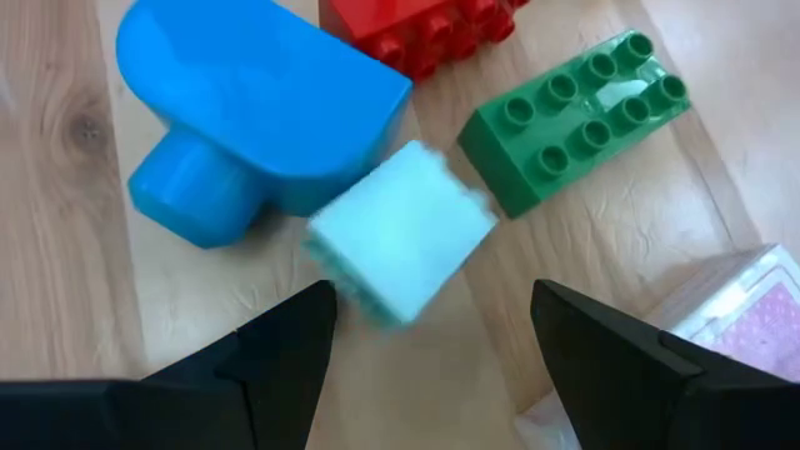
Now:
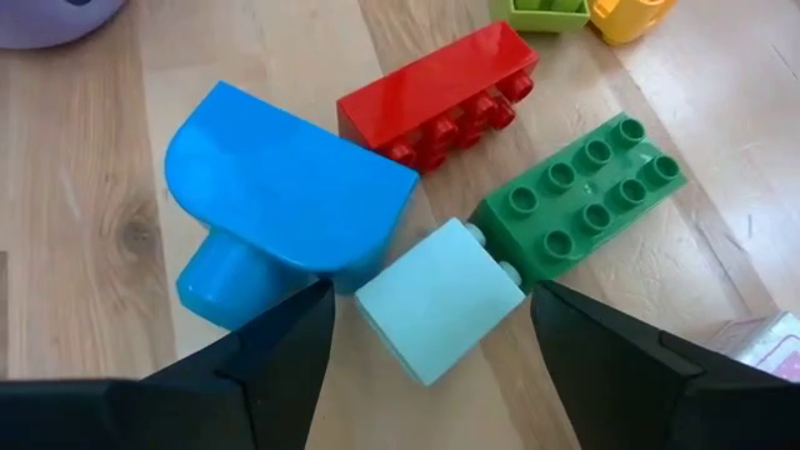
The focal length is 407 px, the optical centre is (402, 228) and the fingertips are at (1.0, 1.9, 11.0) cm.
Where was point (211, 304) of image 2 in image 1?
[170, 210]
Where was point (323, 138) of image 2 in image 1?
[301, 29]
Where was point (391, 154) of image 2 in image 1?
[378, 50]
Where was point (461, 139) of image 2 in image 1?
[455, 48]
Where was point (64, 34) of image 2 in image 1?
out of view
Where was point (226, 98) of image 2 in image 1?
out of view
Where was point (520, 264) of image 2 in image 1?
[510, 181]
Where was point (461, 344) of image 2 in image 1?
[440, 273]
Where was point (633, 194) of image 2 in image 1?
[635, 113]
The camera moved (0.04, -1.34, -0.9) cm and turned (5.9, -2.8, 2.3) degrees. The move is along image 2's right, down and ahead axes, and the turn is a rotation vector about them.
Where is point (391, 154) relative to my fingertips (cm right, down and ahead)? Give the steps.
Match in image 1: (378, 50)
Lens distortion: small
With the camera's turn undone = (378, 50) rotated by (-5.9, 2.8, -2.3) degrees = (392, 99)
Disparity in y = 99 − 154 = -55 px
Pixels from centre = 99 − 228 = -129 px
Depth = (focal length × move down − pixels from centre × move ahead) ÷ disparity = (407 × (-1.34) − (-129) × (-0.9)) ÷ (-55) = (-545.38 − 116.1) ÷ (-55) = -661.48 ÷ (-55) = 12.0 cm
Right of the camera = (x − centre x) × depth ÷ focal length = (391 − 402) × 12.0 ÷ 407 = -0.3 cm
Down from the camera = (y − centre y) × depth ÷ focal length = (154 − 228) × 12.0 ÷ 407 = -2.2 cm
From the fingertips = (right, down, depth) − fingertips = (-0.3, -2.2, 12.0) − (1.0, 1.9, 11.0) = (-1.3, -4.1, 1.0) cm
Would the fingertips close on that exact spot? no
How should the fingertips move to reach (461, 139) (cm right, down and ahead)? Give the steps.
Match in image 1: (455, 48)
Lens distortion: small
With the camera's turn undone = (455, 48) rotated by (-5.9, 2.8, -2.3) degrees = (467, 93)
Disparity in y = 93 − 139 = -46 px
Pixels from centre = 93 − 228 = -135 px
Depth = (focal length × move down − pixels from centre × move ahead) ÷ disparity = (407 × (-1.34) − (-135) × (-0.9)) ÷ (-46) = (-545.38 − 121.5) ÷ (-46) = -666.88 ÷ (-46) = 14.5 cm
Right of the camera = (x − centre x) × depth ÷ focal length = (461 − 402) × 14.5 ÷ 407 = 2.1 cm
Down from the camera = (y − centre y) × depth ÷ focal length = (139 − 228) × 14.5 ÷ 407 = -3.2 cm
From the fingertips = (right, down, depth) − fingertips = (2.1, -3.2, 14.5) − (1.0, 1.9, 11.0) = (1.1, -5.1, 3.5) cm
Would the fingertips close on that exact spot? no
